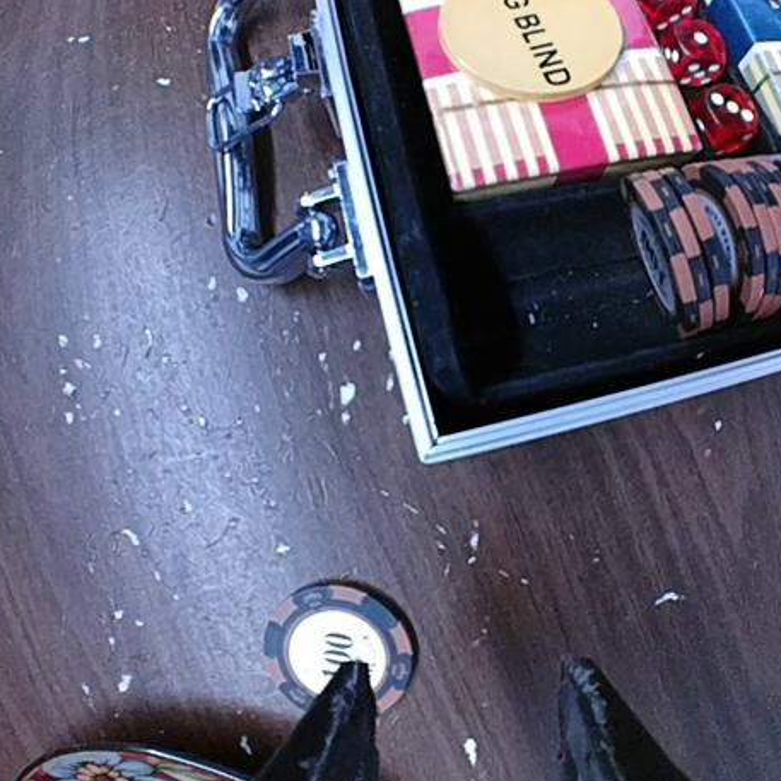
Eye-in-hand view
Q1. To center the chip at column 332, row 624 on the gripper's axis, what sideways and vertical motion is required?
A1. It's 1.4 inches to the left and 1.1 inches down in the gripper's frame.

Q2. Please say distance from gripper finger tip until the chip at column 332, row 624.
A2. It's 2.3 inches.

